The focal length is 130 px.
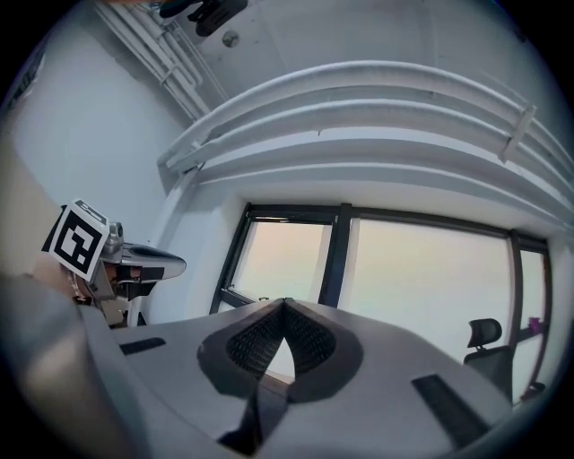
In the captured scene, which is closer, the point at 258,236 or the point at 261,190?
the point at 261,190

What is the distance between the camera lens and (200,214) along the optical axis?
44.95 inches

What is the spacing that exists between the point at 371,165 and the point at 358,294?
0.79 meters

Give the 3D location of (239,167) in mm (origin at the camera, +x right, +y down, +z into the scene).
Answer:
(-437, -599, 1141)

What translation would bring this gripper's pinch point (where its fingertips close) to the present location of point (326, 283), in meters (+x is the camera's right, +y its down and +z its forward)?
(0.251, 0.267, 0.682)

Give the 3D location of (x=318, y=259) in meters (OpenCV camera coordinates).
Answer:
(0.230, 0.196, 0.936)

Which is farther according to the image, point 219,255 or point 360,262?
point 219,255

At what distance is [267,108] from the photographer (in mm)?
1343

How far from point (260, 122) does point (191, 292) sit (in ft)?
4.13

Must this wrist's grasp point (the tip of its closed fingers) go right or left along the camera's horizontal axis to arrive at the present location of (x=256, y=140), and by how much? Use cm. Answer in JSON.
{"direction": "left", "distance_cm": 19.1}

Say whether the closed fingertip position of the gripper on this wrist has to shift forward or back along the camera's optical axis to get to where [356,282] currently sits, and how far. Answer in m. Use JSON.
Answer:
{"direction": "forward", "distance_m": 0.659}

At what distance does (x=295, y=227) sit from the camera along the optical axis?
3.589ft

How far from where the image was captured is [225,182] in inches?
46.90

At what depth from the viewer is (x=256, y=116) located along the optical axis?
135.2 centimetres

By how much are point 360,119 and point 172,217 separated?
5.927 ft

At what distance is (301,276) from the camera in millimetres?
940

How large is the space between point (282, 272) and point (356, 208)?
2.372ft

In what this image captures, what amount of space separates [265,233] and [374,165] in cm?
96.7

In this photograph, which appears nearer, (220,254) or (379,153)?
(379,153)

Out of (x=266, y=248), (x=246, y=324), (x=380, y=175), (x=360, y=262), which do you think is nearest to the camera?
(x=246, y=324)

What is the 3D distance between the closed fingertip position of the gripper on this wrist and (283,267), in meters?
0.94

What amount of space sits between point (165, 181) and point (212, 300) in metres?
1.54

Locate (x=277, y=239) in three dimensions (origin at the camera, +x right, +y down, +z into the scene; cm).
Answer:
(-7.4, 6.5, 112.2)

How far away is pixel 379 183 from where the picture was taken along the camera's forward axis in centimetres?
62.4

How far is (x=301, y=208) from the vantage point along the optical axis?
42.27 inches

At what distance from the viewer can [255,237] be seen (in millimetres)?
1226

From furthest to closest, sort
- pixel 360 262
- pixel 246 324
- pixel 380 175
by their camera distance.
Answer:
1. pixel 360 262
2. pixel 380 175
3. pixel 246 324
